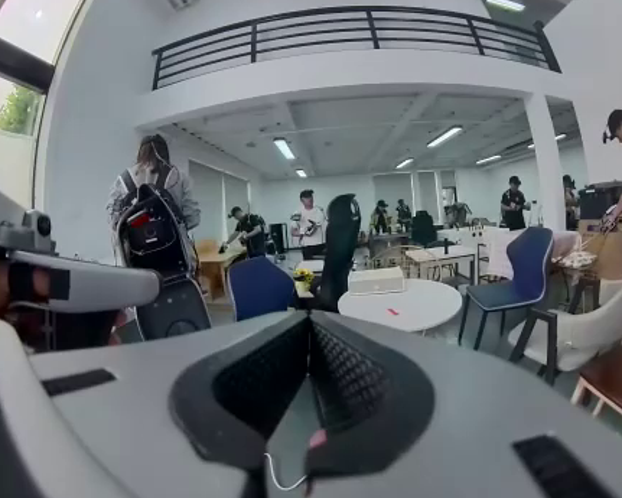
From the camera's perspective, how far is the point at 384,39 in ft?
5.93

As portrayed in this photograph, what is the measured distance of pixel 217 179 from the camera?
455.9cm

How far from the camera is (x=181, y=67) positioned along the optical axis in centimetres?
206.6

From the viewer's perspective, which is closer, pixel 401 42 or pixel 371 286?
pixel 371 286

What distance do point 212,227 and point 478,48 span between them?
5.65m

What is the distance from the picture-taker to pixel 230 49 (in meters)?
1.98

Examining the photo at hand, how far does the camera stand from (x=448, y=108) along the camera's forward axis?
2748 millimetres

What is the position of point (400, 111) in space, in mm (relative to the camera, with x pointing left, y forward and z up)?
(-1466, 2904, 2168)

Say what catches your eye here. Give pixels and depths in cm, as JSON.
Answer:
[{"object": "knife", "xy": [393, 311], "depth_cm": 77.9}, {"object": "table", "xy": [426, 308], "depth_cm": 74.1}]

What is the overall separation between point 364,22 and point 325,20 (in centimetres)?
50.2

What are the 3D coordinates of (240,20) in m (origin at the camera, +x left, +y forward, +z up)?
(0.980, 1.841, 2.948)

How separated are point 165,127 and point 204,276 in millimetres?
2368

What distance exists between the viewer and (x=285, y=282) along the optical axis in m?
1.28

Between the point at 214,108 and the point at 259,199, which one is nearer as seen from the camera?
the point at 214,108

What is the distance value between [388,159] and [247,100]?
3.83m

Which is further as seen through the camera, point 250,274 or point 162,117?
point 162,117

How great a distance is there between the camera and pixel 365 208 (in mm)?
5141

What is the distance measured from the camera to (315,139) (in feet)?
13.30
